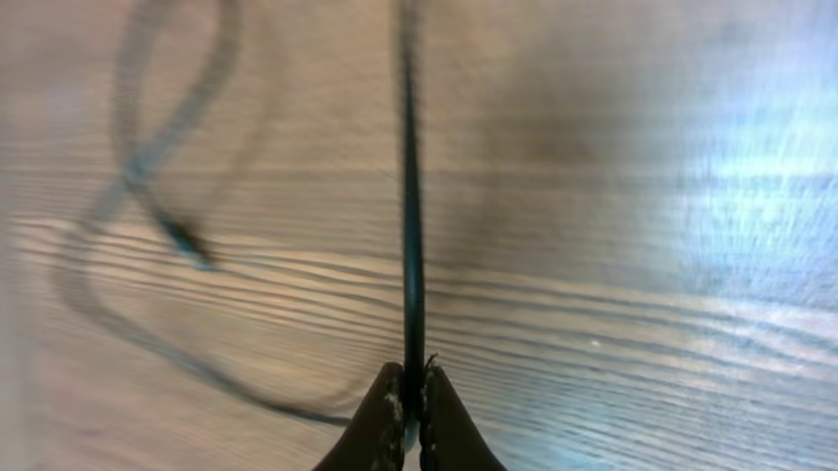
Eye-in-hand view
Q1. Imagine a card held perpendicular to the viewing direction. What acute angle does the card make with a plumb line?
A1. 63 degrees

